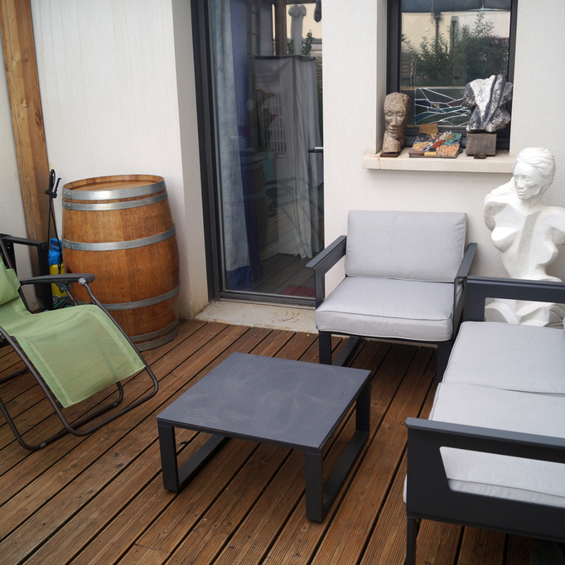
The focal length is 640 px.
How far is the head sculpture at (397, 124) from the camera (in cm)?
338.8
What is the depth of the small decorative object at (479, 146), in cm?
328.3
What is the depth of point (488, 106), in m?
3.16
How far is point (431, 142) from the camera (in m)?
3.33
